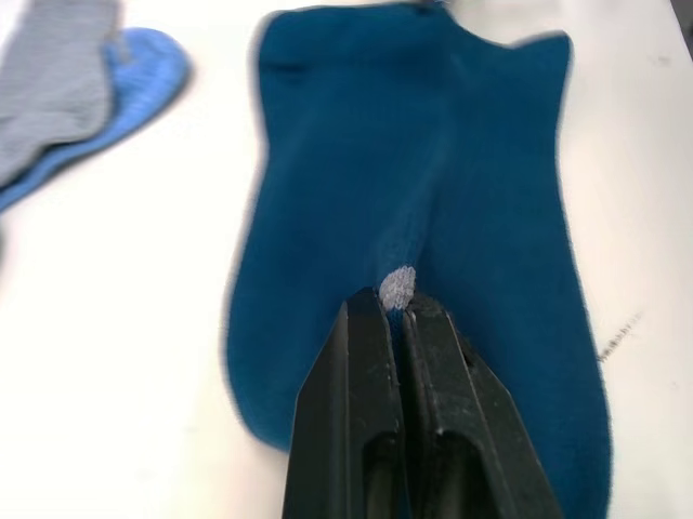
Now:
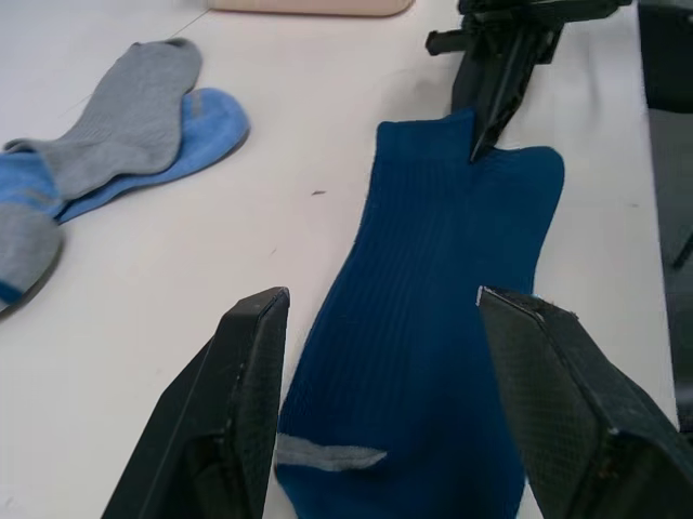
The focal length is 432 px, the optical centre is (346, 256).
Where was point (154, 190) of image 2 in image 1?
[94, 158]
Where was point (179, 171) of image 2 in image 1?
[118, 130]
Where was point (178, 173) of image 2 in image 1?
[117, 133]
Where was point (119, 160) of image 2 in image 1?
[44, 131]
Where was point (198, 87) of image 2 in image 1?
[119, 29]
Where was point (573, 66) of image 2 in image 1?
out of view
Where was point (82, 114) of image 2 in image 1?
out of view
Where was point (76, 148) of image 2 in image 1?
out of view
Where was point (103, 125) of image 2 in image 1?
[17, 97]
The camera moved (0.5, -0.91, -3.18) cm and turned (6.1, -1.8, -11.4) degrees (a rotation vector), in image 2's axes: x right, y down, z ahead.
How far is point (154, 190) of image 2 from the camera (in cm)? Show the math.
Same point in image 1: (94, 158)
Lens distortion: small
With the camera's turn undone = (94, 158) rotated by (-6.1, 1.8, 11.4) degrees = (136, 162)
Parallax in y = 162 − 190 = -28 px
Pixels from centre = 162 − 256 = -94 px
Depth = (focal length × move down − pixels from centre × move ahead) ÷ parallax = (432 × (-0.91) − (-94) × (-3.18)) ÷ (-28) = (-393.12 − 298.92) ÷ (-28) = -692.04 ÷ (-28) = 24.7 cm
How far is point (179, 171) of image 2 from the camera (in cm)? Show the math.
Same point in image 1: (118, 130)
Lens distortion: small
With the camera's turn undone = (118, 130) rotated by (-6.1, 1.8, 11.4) degrees = (165, 141)
Parallax in y = 141 − 171 = -30 px
Pixels from centre = 141 − 256 = -115 px
Depth = (focal length × move down − pixels from centre × move ahead) ÷ parallax = (432 × (-0.91) − (-115) × (-3.18)) ÷ (-30) = (-393.12 − 365.7) ÷ (-30) = -758.82 ÷ (-30) = 25.3 cm
